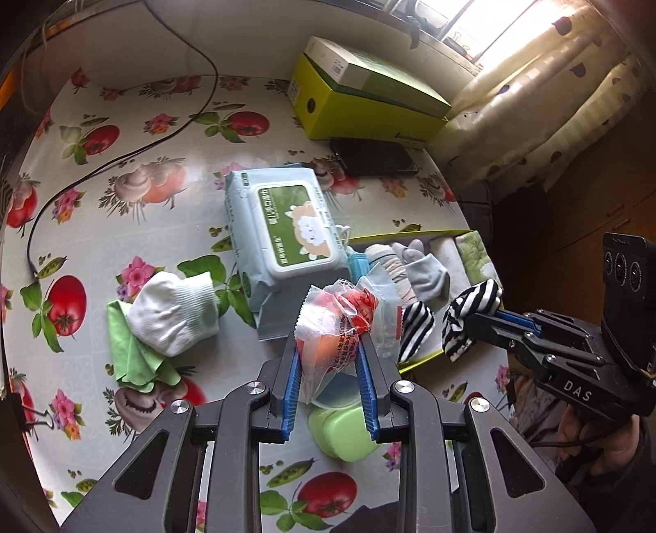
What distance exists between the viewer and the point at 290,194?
227mm

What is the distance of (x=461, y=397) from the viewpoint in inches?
11.83

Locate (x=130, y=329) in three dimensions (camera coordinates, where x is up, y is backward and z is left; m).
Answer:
(-0.048, -0.171, 0.173)

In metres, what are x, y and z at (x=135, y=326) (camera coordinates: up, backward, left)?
(-0.044, -0.169, 0.165)

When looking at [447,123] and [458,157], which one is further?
[458,157]

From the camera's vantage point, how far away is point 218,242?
0.252 meters

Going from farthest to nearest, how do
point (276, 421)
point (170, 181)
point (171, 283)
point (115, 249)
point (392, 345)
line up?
point (170, 181), point (115, 249), point (171, 283), point (392, 345), point (276, 421)

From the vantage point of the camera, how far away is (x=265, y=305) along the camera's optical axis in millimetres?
205

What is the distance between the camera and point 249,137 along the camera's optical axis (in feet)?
1.039

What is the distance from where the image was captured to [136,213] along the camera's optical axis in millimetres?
223

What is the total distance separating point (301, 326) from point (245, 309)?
0.153 meters

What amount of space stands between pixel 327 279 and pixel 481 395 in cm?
32.7

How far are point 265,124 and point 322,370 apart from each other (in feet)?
1.232

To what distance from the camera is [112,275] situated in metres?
0.194

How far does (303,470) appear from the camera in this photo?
202 millimetres

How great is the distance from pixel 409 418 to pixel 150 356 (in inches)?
8.38

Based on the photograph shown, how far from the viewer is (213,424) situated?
0.210 feet

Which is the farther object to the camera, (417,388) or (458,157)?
(458,157)

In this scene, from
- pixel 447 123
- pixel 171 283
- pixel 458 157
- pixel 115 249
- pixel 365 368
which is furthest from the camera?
pixel 458 157

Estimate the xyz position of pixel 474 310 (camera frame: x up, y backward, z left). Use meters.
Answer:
(-0.025, -0.154, -0.104)

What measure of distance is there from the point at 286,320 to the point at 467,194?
759 millimetres

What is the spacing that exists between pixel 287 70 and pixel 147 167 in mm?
327

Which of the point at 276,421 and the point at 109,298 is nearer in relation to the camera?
the point at 276,421
